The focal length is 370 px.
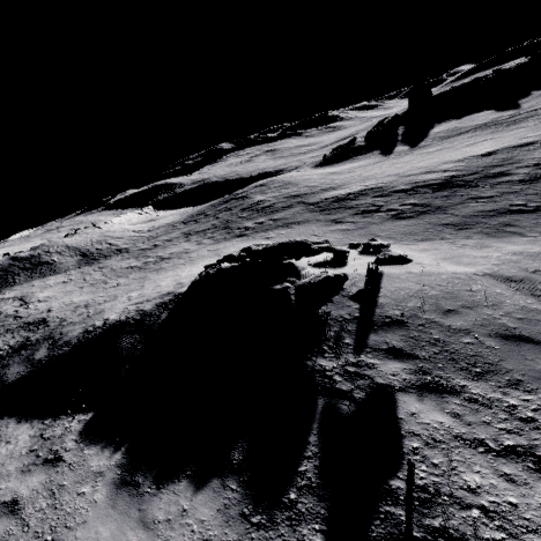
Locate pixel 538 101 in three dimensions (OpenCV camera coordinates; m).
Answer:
(24.27, -15.61, 36.26)

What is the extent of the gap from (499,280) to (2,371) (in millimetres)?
16406

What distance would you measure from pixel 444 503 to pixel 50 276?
103 feet

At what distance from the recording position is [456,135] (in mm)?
34705

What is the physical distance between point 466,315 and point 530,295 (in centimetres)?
171

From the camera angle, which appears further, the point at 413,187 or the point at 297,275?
the point at 413,187

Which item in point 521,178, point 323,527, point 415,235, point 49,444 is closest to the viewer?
point 323,527

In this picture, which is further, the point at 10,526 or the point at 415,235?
the point at 415,235

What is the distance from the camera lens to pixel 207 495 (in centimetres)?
597

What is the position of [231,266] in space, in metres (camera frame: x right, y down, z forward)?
(-1.35, -0.16, 12.36)

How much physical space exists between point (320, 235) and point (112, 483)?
13105 mm

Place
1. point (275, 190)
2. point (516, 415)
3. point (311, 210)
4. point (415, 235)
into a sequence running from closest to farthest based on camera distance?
point (516, 415)
point (415, 235)
point (311, 210)
point (275, 190)

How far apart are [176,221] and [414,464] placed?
114 ft

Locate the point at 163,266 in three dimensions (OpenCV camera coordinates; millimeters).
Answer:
(-6276, -269, 20961)

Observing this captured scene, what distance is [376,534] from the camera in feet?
16.0

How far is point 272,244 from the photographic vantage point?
41.2ft

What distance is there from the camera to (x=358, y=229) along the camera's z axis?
16.7 m

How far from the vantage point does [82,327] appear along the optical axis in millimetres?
13296

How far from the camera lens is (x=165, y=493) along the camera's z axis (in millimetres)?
6196

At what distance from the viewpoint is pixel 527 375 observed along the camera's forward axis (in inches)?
295

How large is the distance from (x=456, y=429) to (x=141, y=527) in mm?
5241

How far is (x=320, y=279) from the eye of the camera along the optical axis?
389 inches

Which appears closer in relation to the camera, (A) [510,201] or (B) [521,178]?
(A) [510,201]
